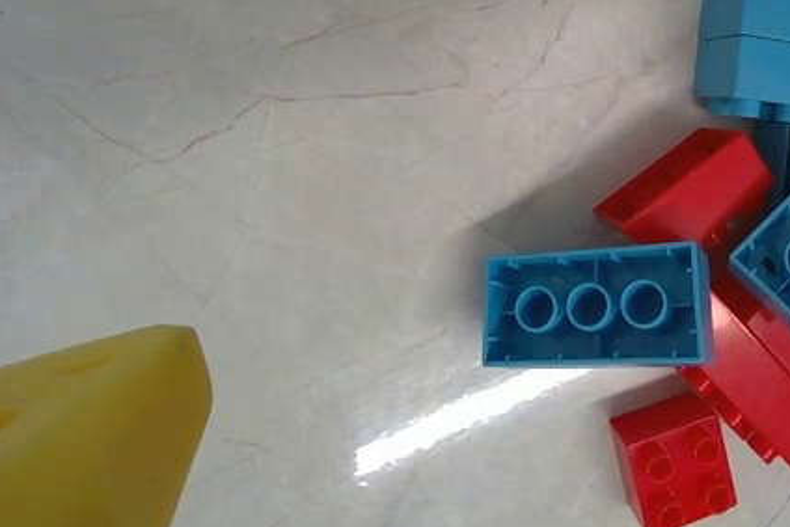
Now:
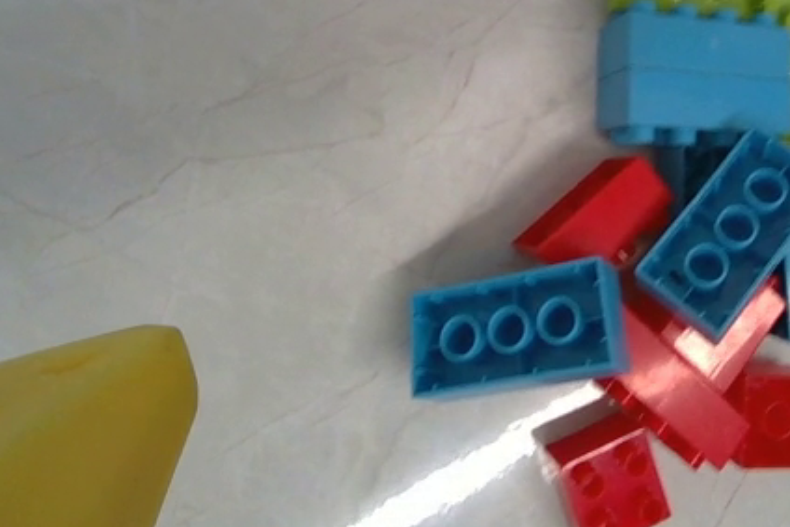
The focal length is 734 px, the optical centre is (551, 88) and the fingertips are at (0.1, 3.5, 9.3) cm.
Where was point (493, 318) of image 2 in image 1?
[573, 292]
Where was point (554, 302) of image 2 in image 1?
[640, 284]
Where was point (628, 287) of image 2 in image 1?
[717, 270]
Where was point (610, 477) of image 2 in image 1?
[678, 461]
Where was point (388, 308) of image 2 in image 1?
[461, 265]
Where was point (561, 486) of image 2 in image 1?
[625, 463]
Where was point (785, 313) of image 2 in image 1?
out of view
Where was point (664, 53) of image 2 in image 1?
[779, 22]
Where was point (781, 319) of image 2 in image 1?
out of view
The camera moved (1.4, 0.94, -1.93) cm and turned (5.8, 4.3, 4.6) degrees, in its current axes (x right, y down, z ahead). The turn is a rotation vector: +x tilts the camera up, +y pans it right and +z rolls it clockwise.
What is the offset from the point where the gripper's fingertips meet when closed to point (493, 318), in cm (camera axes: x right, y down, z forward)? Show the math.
Match in image 1: (573, 292)
Lens distortion: small
Corrected for the turn = (573, 292) rotated by (-5.8, -4.3, -4.6) degrees = (538, 374)
Parallax in y = 374 - 318 = 56 px
Pixels from centre = 374 - 88 = 286 px
Depth = (focal length * move down - pixels from centre * move ahead) / parallax = (734 * 0.94 - 286 * (-1.93)) / 56 = (689.96 - (-551.98)) / 56 = 1241.94 / 56 = 22.2 cm
Right of the camera = (x - centre x) * depth / focal length = (493 - 551) * 22.2 / 734 = -1.8 cm
Down from the camera = (y - centre y) * depth / focal length = (318 - 88) * 22.2 / 734 = 7.0 cm
Offset = (right, down, depth) - fingertips = (-1.8, 7.0, 22.2) - (0.1, 3.5, 9.3) = (-1.9, 3.5, 12.9) cm
Between the fingers? no
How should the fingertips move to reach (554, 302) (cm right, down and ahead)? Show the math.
Match in image 1: (640, 284)
Lens distortion: small
Corrected for the turn = (640, 284) rotated by (-5.8, -4.3, -4.6) degrees = (605, 358)
Parallax in y = 358 - 302 = 56 px
Pixels from centre = 358 - 88 = 270 px
Depth = (focal length * move down - pixels from centre * move ahead) / parallax = (734 * 0.94 - 270 * (-1.93)) / 56 = (689.96 - (-521.1)) / 56 = 1211.06 / 56 = 21.6 cm
Right of the camera = (x - centre x) * depth / focal length = (554 - 551) * 21.6 / 734 = 0.1 cm
Down from the camera = (y - centre y) * depth / focal length = (302 - 88) * 21.6 / 734 = 6.3 cm
Offset = (right, down, depth) - fingertips = (0.1, 6.3, 21.6) - (0.1, 3.5, 9.3) = (0.0, 2.8, 12.3) cm
Between the fingers? no
